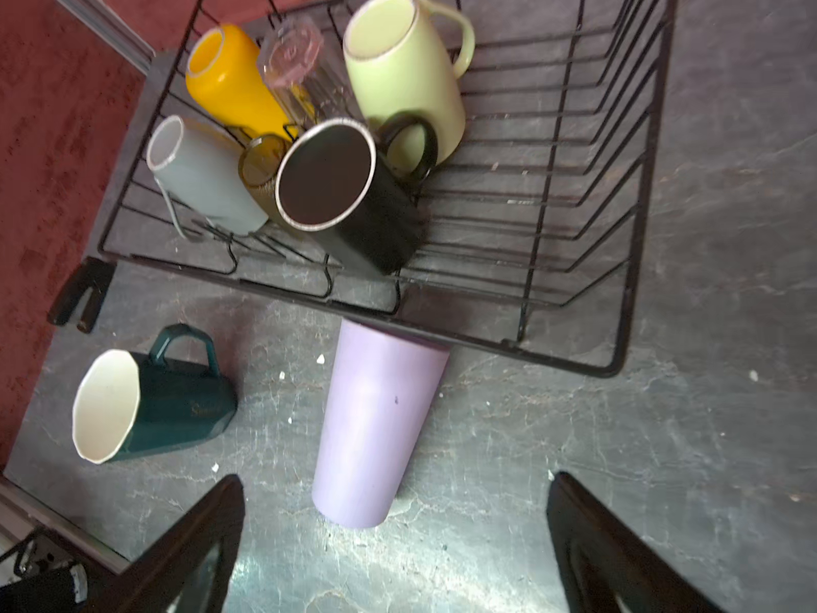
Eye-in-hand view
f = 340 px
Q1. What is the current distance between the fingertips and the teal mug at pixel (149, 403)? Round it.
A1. 10 in

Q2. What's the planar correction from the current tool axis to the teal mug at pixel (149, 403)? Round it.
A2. left by 8 in; down by 4 in

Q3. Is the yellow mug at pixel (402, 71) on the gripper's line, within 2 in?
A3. no

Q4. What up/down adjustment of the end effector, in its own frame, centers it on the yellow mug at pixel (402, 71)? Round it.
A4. up by 4 in

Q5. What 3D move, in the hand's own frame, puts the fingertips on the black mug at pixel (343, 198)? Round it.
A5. left by 1 in; up by 2 in; forward by 6 in

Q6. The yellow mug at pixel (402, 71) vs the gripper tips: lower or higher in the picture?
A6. higher

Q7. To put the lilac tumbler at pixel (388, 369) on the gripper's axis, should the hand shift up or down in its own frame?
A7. down

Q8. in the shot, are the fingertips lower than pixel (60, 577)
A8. no

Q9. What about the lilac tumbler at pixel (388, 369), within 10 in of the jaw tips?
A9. yes

